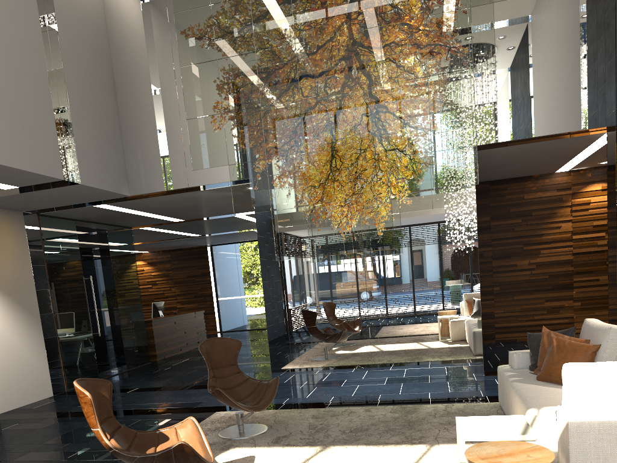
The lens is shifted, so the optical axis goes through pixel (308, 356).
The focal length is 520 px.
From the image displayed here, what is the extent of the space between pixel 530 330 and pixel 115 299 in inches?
300

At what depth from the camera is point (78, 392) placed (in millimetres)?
3123

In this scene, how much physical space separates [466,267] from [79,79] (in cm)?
526

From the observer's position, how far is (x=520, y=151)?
6.71m

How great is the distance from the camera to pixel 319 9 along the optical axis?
547cm

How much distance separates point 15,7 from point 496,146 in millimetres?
5515

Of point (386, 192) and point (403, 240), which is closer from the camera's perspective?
point (386, 192)

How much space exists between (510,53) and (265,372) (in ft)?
17.7

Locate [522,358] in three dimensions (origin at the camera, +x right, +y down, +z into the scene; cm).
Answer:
(194, 2, 471)

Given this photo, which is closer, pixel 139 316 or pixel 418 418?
pixel 418 418

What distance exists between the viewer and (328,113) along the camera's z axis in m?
5.62

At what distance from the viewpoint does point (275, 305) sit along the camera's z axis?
7057mm

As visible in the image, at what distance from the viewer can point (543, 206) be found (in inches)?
345

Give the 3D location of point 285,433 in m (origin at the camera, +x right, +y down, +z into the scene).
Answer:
(-0.22, 0.72, 4.89)

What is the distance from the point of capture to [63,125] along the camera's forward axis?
601cm

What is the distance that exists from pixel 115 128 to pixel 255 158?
2478mm

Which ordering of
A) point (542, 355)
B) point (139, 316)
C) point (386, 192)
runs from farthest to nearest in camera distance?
1. point (139, 316)
2. point (386, 192)
3. point (542, 355)

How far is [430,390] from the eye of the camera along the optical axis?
6.08m

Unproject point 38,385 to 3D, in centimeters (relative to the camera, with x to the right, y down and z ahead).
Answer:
(-406, 44, 782)

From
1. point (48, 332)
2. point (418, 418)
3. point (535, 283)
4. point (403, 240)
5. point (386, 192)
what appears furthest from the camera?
point (535, 283)

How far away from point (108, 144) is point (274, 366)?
3667 millimetres

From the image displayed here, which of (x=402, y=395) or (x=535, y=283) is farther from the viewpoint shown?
(x=535, y=283)

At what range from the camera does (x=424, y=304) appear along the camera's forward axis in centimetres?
661
